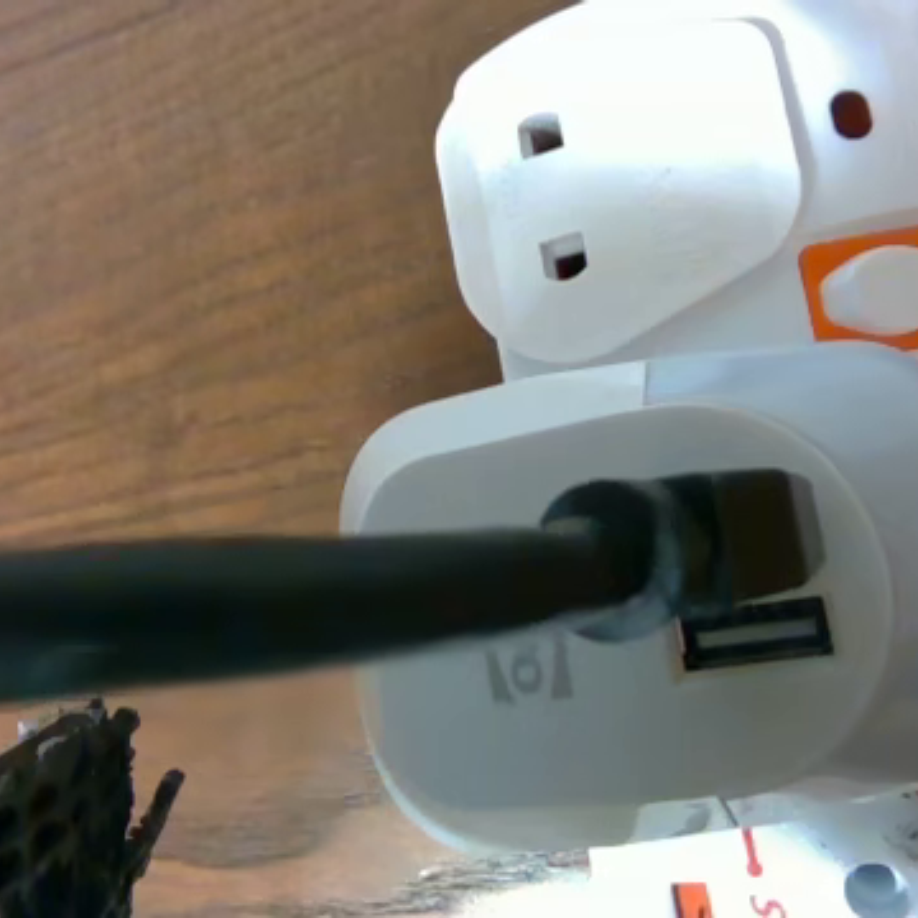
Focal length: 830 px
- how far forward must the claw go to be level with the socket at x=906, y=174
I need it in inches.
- About 1.5 in
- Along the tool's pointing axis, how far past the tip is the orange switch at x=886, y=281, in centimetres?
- About 3.2 cm
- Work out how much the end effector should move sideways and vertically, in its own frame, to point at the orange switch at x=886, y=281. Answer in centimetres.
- 4.9 cm to the right, 4.8 cm up
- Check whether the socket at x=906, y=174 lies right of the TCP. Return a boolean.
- True
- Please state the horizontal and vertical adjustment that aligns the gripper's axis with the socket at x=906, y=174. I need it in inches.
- 2.0 in to the right, 2.4 in up
